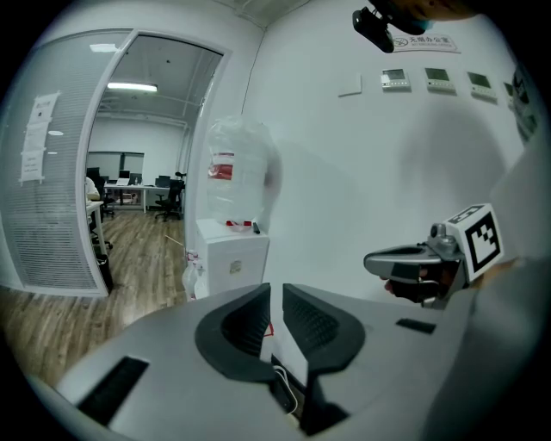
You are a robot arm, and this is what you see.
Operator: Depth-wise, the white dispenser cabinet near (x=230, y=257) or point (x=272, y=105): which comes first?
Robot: The white dispenser cabinet near (x=230, y=257).
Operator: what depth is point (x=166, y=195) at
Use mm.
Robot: 2730 millimeters.
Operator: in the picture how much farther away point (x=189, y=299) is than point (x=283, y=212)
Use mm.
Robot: 283 millimeters.
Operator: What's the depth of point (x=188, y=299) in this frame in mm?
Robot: 842 millimeters.
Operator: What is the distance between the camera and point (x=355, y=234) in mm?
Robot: 329 millimeters.
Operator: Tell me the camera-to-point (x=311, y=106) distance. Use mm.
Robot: 410 millimeters.
